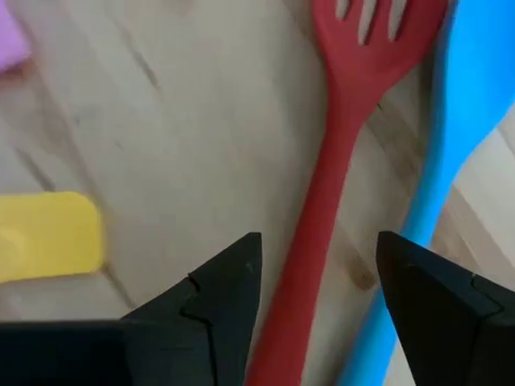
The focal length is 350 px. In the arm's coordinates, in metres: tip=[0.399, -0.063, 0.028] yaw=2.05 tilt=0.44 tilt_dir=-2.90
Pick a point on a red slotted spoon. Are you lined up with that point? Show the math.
Red slotted spoon: at (330, 208)
Going straight down, the gripper lands at: (313, 243)
Error right in the image ≈ 0.007 m
Error up in the image ≈ 0.014 m
Image right, in the arm's axes = (cos(yaw), sin(yaw)) = (cos(2.05), sin(2.05)) = (-0.461, 0.887)
Image up, in the arm's axes = (-sin(yaw), cos(yaw)) = (-0.887, -0.461)
Move = error right × image right + error up × image up = 0.007 × (-0.461, 0.887) + 0.014 × (-0.887, -0.461) = (-0.016, 0.000) m
Goal = tip + move = (0.399, -0.063) + (-0.016, 0.000) = (0.383, -0.063) m
Distance to move = √((-0.016)² + 0.000²) = 0.016 m
Lined up (within 0.02 m)? 0.016 < 0.02, so yes
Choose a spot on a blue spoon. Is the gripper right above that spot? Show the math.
Blue spoon: at (457, 161)
Going straight down, the gripper lands at: (313, 243)
Error right in the image ≈ 0.060 m
Error up in the image ≈ 0.034 m
Image right, in the arm's axes = (cos(yaw), sin(yaw)) = (cos(2.05), sin(2.05)) = (-0.461, 0.887)
Image up, in the arm's axes = (-sin(yaw), cos(yaw)) = (-0.887, -0.461)
Move = error right × image right + error up × image up = 0.060 × (-0.461, 0.887) + 0.034 × (-0.887, -0.461) = (-0.058, 0.038) m
Goal = tip + move = (0.399, -0.063) + (-0.058, 0.038) = (0.341, -0.025) m
Distance to move = √((-0.058)² + 0.038²) = 0.069 m
Lined up (within 0.02 m)? 0.069 ≥ 0.02, so no
